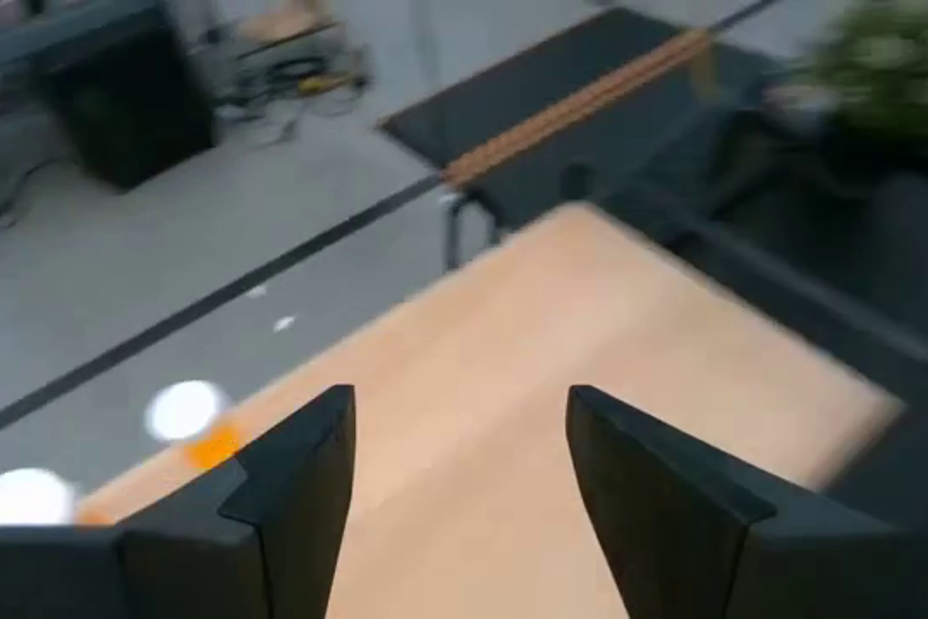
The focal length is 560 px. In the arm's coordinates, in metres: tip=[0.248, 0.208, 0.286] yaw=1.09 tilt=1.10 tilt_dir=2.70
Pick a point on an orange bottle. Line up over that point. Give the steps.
Orange bottle: at (188, 422)
Going straight down, the gripper lands at: (464, 612)
Error right in the picture ≈ -0.103 m
Error up in the picture ≈ 0.055 m
Picture right, in the arm's axes = (cos(yaw), sin(yaw)) = (cos(1.09), sin(1.09)) = (0.462, 0.887)
Picture up, in the arm's axes = (-sin(yaw), cos(yaw)) = (-0.887, 0.462)
Move = error right × picture right + error up × picture up = -0.103 × (0.462, 0.887) + 0.055 × (-0.887, 0.462) = (-0.096, -0.066) m
New position = tip + move = (0.248, 0.208) + (-0.096, -0.066) = (0.152, 0.142) m
Length of the move = √((-0.096)² + (-0.066)²) = 0.116 m
Already lined up (within 0.02 m)? 0.116 ≥ 0.02, so no
